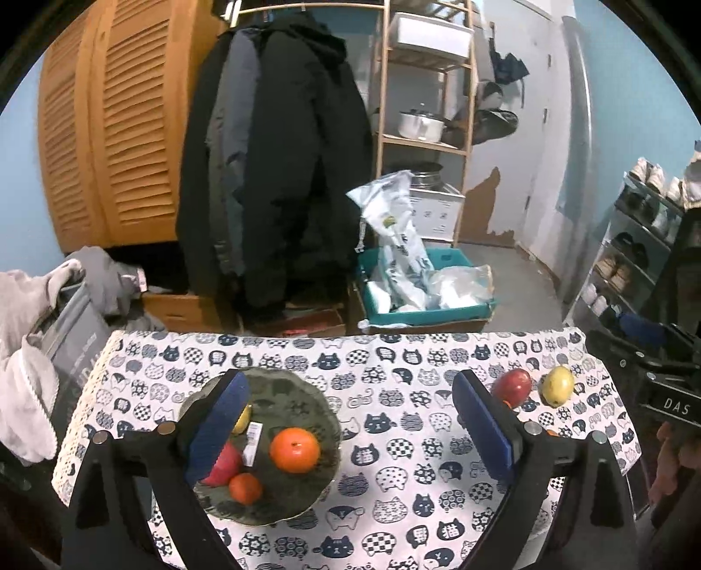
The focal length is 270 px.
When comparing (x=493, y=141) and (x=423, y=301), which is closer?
(x=423, y=301)

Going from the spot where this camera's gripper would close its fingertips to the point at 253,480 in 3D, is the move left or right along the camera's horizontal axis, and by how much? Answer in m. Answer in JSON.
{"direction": "left", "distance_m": 0.120}

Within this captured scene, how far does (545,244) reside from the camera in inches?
59.94

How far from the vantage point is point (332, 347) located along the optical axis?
47.7cm

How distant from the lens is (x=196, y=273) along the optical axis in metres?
0.63

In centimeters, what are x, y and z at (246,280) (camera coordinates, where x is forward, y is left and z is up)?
(61.3, 24.4, 3.6)

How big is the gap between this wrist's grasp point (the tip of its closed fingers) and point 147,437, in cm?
9.6

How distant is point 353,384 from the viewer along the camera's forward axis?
41.9cm

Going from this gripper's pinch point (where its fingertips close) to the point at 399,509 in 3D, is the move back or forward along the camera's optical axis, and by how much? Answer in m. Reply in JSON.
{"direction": "forward", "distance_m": 0.123}

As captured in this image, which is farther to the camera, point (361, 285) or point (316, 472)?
point (361, 285)

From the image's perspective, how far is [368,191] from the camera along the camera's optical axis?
55.2 cm

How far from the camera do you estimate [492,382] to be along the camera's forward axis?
1.453 ft

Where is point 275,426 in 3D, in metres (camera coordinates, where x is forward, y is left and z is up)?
(0.368, 0.112, -0.200)

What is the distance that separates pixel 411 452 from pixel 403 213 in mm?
571

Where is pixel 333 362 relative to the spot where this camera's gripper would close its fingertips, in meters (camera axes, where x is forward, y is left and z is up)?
(0.329, 0.026, -0.082)

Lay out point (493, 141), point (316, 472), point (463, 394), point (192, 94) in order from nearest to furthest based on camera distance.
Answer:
point (463, 394) → point (316, 472) → point (192, 94) → point (493, 141)

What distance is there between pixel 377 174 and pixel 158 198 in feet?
2.12

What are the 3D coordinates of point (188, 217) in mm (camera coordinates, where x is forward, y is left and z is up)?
(552, 390, 191)

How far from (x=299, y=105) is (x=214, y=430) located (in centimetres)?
60.4

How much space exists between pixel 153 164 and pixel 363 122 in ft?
2.04

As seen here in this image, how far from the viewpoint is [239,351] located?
17.92 inches

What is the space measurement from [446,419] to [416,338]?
16.7 cm

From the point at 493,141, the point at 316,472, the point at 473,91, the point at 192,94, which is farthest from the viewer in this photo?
the point at 493,141

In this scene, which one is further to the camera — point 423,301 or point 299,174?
point 423,301

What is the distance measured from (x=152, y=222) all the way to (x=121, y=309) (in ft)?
0.94

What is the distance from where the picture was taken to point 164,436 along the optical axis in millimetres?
60

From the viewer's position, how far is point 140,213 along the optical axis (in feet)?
1.95
